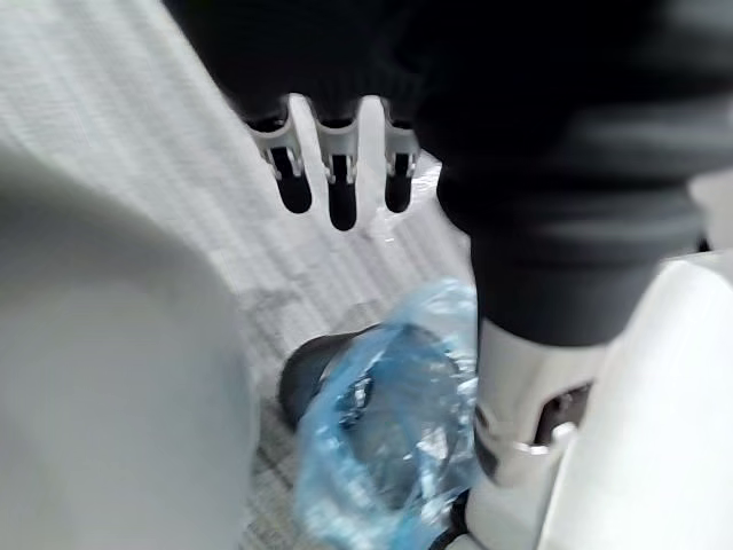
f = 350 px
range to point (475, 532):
0.52 m
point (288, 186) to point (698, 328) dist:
0.65 m
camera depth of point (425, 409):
0.46 m
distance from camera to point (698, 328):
0.52 m
